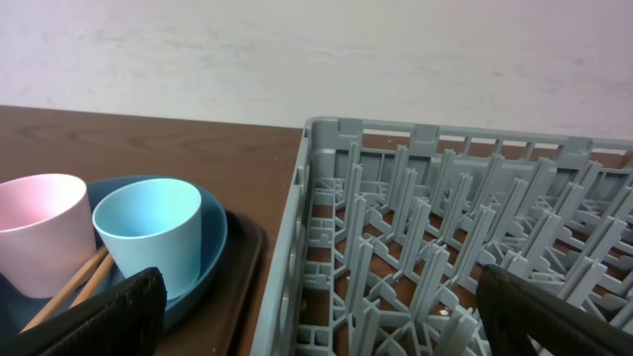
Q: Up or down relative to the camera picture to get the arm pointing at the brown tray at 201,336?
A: Down
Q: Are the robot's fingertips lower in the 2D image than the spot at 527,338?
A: No
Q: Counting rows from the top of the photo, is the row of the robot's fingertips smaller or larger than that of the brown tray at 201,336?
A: Smaller
